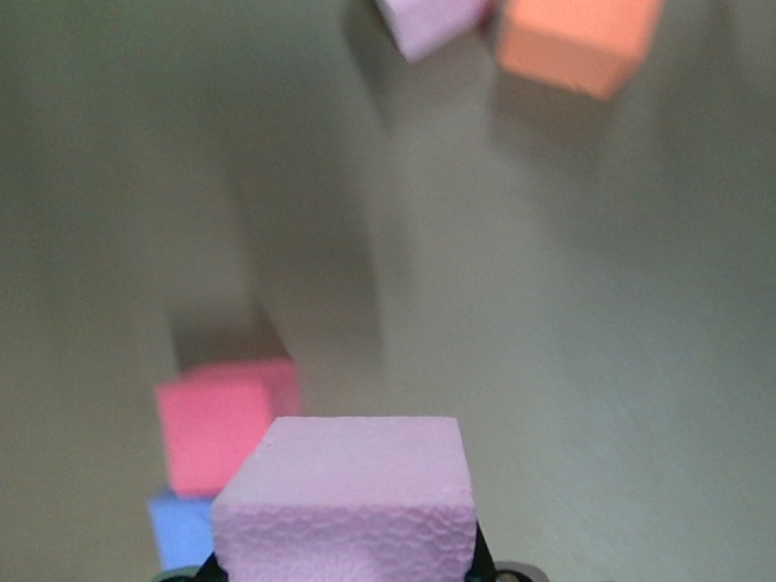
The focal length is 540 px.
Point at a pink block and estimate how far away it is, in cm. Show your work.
Pixel: (344, 521)
Edges: (215, 541), (474, 541)
Size in the image = 474 - 215 = 259 px
Actual size: about 5.7 cm
Depth = focal length * actual size / size in the image = 540 * 5.7 / 259 = 11.9 cm
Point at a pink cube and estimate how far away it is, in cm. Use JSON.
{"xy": [218, 410], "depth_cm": 28.0}
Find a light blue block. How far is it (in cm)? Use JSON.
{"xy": [182, 521], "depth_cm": 28.8}
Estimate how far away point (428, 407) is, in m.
0.33
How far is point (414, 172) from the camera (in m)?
0.31
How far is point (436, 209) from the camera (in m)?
0.32
